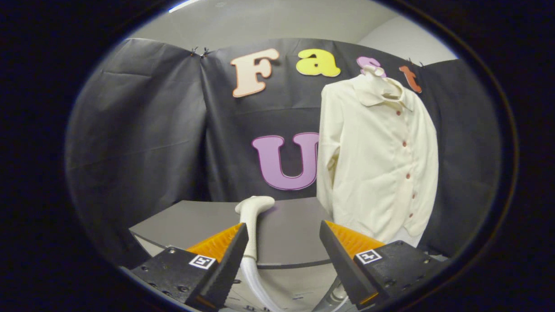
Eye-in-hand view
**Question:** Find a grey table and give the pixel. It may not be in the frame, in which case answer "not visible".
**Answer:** x=290, y=229

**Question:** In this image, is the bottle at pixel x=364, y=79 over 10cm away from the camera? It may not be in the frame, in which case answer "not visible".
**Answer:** not visible

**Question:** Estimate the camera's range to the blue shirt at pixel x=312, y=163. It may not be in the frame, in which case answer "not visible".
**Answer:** not visible

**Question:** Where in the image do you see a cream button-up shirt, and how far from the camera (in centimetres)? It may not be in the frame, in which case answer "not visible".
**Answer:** x=378, y=161, 29.4cm

